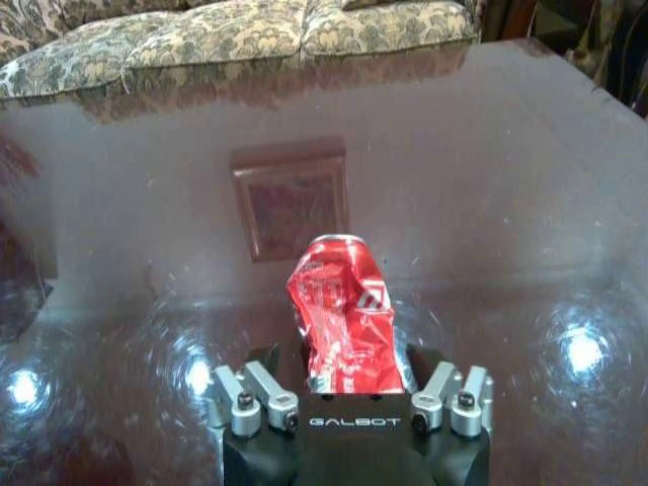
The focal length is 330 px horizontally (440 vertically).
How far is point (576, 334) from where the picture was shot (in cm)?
25.6

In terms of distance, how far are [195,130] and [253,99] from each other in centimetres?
11.4

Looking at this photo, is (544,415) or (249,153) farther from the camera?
(249,153)

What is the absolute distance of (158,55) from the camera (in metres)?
0.987

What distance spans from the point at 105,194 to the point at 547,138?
591 mm

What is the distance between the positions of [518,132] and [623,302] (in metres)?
0.224

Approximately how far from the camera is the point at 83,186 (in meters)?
0.475

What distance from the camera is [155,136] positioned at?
0.558 meters

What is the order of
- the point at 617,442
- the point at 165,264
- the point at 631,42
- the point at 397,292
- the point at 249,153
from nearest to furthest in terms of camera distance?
the point at 617,442, the point at 397,292, the point at 165,264, the point at 249,153, the point at 631,42

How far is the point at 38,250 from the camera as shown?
1.287 ft

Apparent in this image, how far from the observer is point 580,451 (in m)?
0.207

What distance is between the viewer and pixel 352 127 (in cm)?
49.3

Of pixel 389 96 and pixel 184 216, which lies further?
pixel 389 96

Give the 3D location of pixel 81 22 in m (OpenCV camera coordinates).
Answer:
(-1.064, -0.729, 1.426)

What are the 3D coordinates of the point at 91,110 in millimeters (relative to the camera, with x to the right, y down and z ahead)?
(-473, -205, 660)

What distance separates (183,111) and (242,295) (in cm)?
40.3

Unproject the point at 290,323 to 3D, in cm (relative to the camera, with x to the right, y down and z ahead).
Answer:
(-3.2, 5.0, 29.0)

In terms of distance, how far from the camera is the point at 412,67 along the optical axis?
609 millimetres

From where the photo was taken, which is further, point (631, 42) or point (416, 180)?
point (631, 42)

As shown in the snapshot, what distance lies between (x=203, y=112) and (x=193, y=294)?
0.350m

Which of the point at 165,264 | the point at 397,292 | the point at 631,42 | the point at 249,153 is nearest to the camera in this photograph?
the point at 397,292

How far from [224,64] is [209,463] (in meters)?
0.922

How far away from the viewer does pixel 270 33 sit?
1.001 meters
